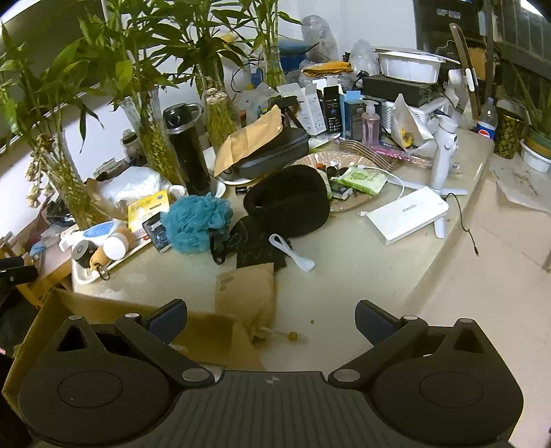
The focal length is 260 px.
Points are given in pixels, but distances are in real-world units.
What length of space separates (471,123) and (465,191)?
21.20 inches

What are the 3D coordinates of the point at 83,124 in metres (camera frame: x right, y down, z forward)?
(-0.465, -0.280, 0.460)

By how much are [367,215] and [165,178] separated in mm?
476

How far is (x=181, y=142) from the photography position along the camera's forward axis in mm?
490

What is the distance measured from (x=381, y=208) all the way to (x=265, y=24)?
0.685 metres

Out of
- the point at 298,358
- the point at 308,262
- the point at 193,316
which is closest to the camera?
the point at 193,316

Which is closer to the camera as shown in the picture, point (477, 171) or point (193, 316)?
point (193, 316)

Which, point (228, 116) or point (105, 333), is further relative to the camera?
point (228, 116)

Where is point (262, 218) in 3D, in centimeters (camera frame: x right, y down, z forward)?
(-1.7, -3.4, 42.6)

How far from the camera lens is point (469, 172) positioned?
54.9cm

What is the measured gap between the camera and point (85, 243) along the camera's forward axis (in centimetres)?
48.1

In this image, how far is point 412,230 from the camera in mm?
405

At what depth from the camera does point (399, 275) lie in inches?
14.66

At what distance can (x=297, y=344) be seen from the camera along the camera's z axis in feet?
1.055

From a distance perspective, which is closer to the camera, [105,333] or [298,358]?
[105,333]

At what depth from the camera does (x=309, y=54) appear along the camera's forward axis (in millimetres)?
1088

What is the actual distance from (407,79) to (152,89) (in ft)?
2.357

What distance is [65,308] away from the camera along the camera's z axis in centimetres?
23.8

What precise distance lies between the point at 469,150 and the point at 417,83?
281 millimetres

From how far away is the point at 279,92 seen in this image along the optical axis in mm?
716

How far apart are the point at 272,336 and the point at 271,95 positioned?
2.294 ft

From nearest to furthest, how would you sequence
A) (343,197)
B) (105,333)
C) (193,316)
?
(105,333) < (193,316) < (343,197)

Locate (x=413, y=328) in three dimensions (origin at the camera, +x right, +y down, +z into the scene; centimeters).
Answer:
(4.8, 3.0, 7.4)
